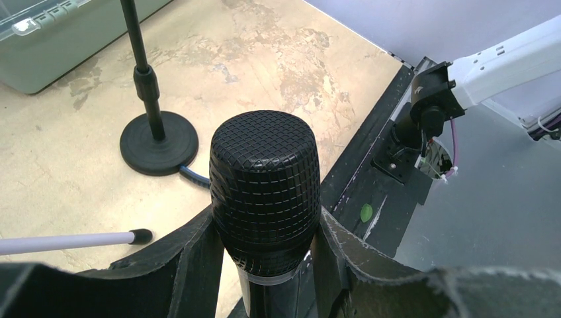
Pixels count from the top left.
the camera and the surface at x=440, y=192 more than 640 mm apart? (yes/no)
no
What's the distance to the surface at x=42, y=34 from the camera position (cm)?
36.9 cm
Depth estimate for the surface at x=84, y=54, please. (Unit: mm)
460 mm
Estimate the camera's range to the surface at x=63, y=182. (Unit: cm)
37.1 cm
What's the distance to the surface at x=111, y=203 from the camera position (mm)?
373 mm
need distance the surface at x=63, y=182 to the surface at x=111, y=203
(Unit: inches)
2.7 in
